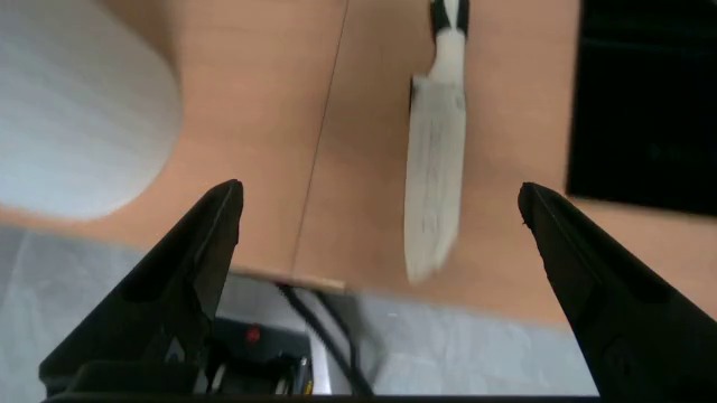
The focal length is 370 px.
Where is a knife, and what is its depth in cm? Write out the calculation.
Location: (436, 168)
Edges: (409, 139), (464, 142)
Size in the image = √((464 - 409)² + (142 - 139)²) = 55 px
Actual size ≈ 4.7 cm
Distance from the camera = focal length · actual size / size in the image = 370 · 4.7 / 55 = 31.6 cm
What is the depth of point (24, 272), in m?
1.219
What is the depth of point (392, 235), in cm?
30.8
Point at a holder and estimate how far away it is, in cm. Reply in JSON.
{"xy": [77, 123], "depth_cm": 23.5}
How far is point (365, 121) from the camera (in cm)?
32.8
